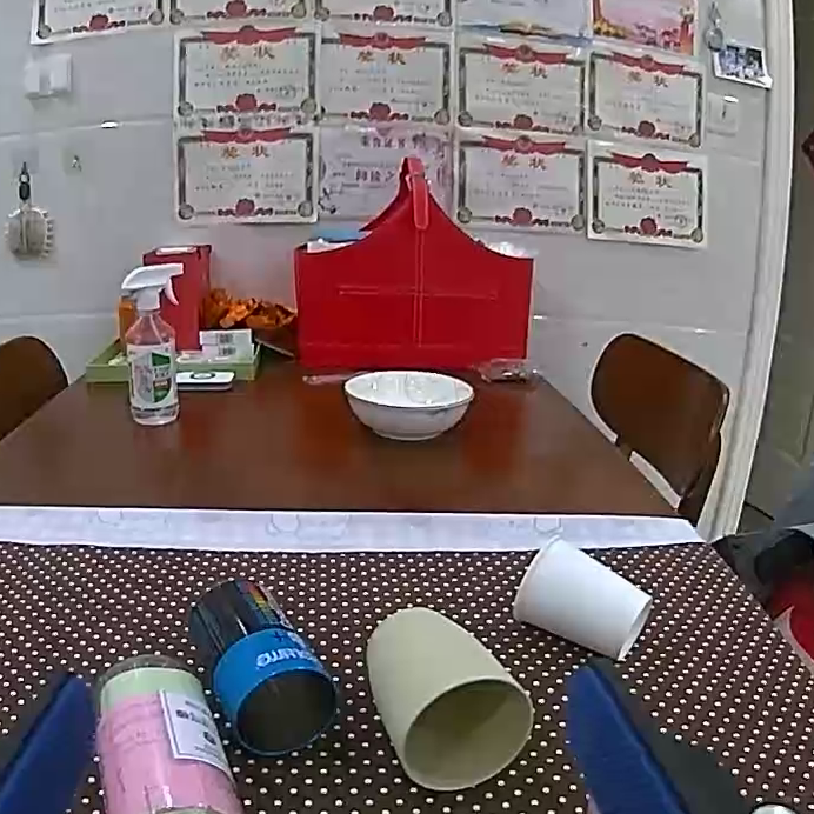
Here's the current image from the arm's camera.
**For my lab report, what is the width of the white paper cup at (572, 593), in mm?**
Approximately 59 millimeters.

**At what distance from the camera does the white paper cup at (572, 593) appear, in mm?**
Maybe 491 millimeters.

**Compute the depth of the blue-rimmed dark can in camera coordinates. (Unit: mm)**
Depth: 410 millimeters.

